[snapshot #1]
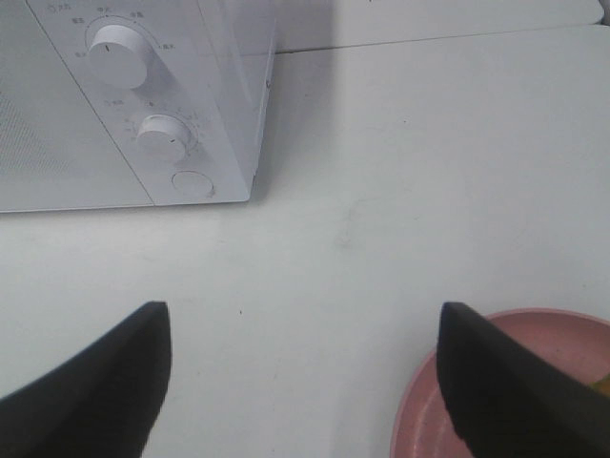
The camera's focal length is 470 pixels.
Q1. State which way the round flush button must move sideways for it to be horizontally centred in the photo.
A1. Right.

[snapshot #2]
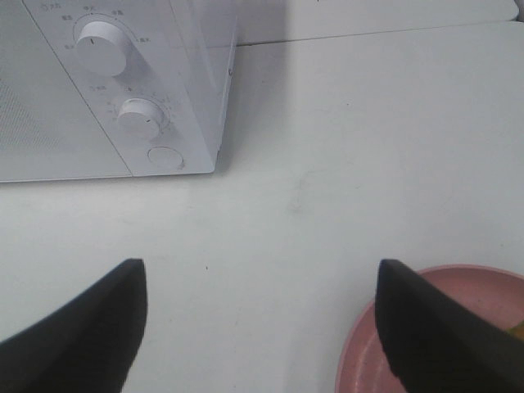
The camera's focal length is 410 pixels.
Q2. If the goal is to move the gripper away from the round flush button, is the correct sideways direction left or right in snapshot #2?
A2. Right.

